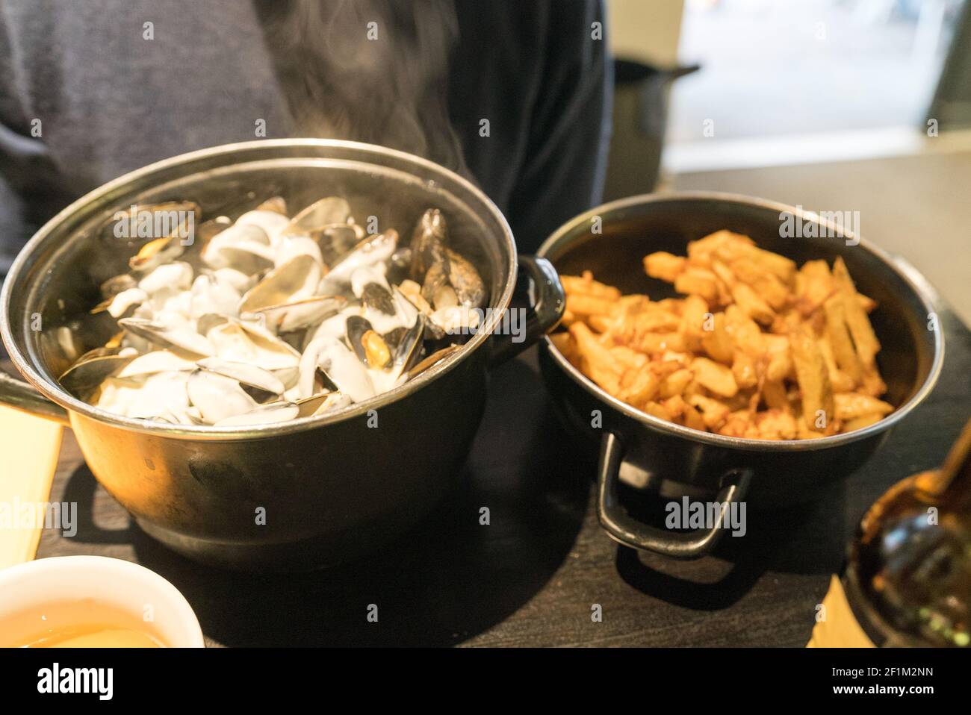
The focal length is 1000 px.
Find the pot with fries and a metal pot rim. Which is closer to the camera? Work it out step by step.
Pot with fries: pixel (731, 353), depth ≈ 42.8 cm
Metal pot rim: pixel (734, 442), depth ≈ 36.7 cm
Comparison: 36.7 < 42.8
Closer to the camera: metal pot rim
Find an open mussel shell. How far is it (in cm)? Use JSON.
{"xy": [300, 313], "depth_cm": 40.2}
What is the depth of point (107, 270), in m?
0.427
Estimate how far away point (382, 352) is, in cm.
38.8
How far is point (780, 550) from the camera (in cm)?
41.8
